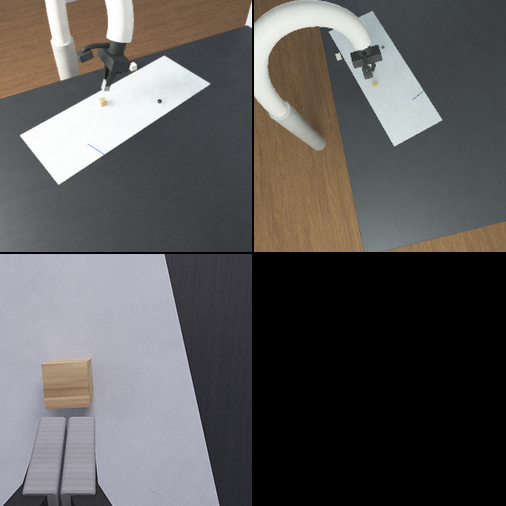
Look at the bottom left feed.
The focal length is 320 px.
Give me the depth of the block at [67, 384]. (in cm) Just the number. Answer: 14.7
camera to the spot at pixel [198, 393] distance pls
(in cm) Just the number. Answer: 17.0
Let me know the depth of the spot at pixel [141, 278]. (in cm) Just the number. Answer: 16.1
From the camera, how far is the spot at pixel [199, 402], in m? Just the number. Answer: 0.170
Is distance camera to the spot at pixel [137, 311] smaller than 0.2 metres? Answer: yes
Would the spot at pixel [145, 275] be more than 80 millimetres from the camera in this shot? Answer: yes
